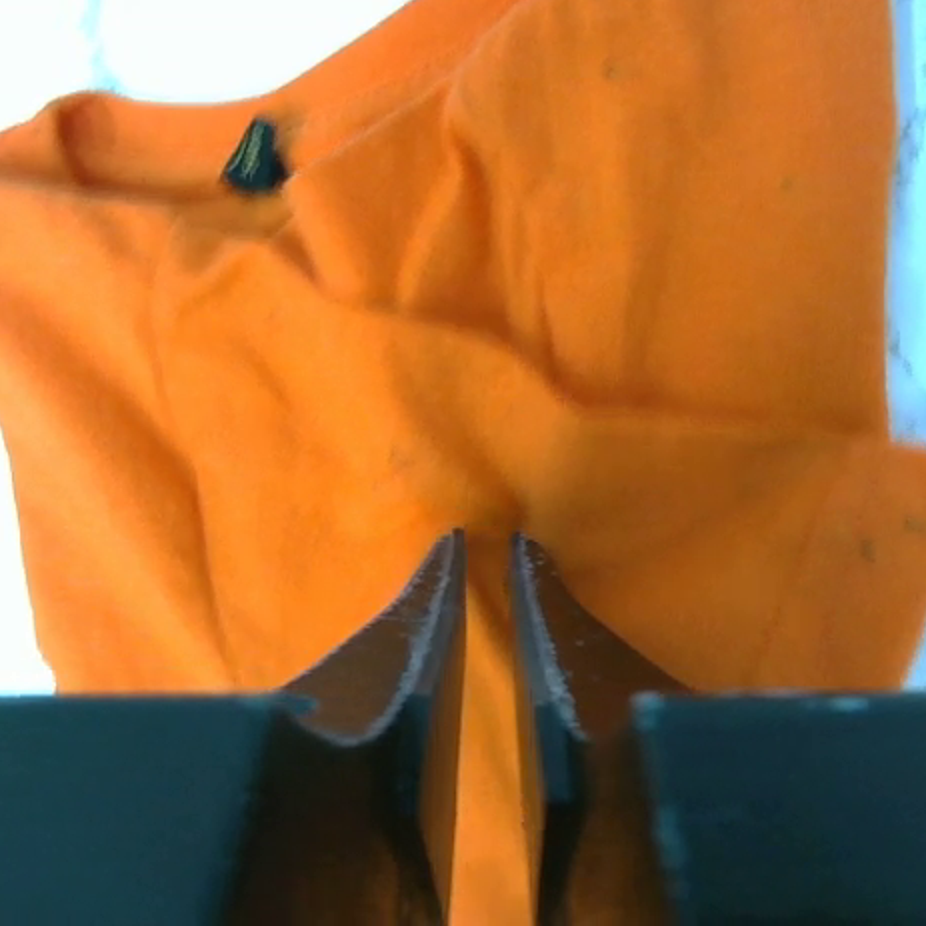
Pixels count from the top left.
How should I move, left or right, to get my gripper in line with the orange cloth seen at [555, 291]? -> right
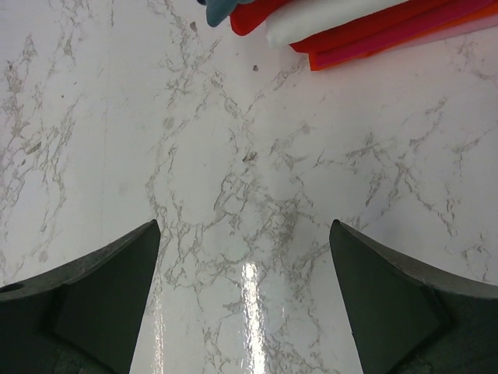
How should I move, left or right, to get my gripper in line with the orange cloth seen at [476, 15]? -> right
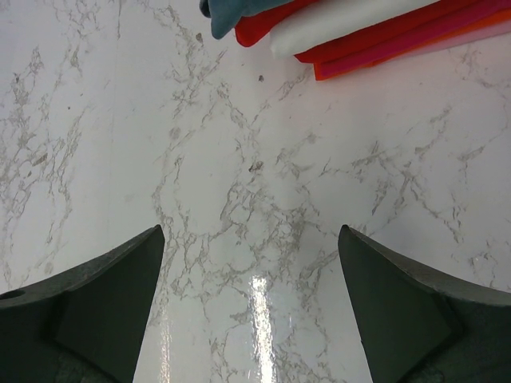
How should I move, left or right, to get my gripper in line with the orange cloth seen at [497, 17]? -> right
